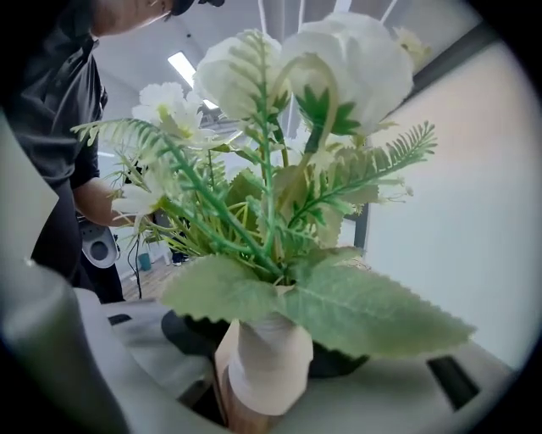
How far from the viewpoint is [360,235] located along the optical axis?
3.528 ft

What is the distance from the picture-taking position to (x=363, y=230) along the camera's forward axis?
105.6cm
